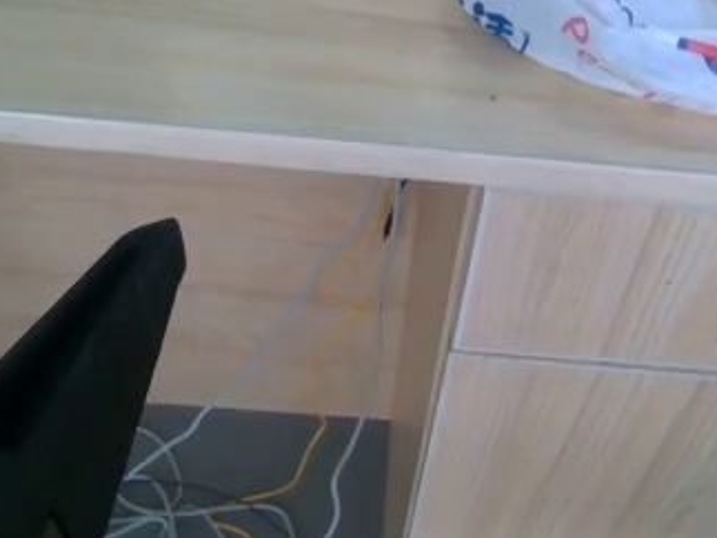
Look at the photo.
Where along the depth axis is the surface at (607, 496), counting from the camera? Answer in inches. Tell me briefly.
21.3in.
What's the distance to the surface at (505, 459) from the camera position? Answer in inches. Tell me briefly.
20.3in or so.
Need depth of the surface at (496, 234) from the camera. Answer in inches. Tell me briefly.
Around 14.6in.
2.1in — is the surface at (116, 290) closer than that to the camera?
no
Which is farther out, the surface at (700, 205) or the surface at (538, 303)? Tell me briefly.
the surface at (538, 303)
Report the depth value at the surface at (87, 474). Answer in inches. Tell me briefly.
Looks like 3.7in.
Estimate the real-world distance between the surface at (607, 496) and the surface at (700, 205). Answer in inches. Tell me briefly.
Looks like 11.2in.
